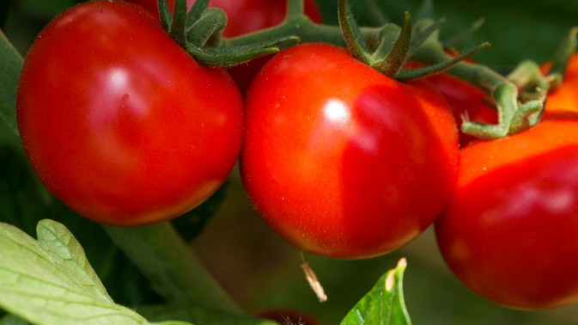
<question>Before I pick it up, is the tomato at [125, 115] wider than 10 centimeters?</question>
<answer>Nope.</answer>
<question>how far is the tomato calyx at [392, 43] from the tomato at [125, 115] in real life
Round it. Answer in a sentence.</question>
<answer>The straight-line distance between the tomato at [125, 115] and the tomato calyx at [392, 43] is 7 centimeters.</answer>
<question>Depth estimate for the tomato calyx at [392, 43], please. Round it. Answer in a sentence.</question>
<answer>The camera is separated from the tomato calyx at [392, 43] by 35 centimeters.</answer>
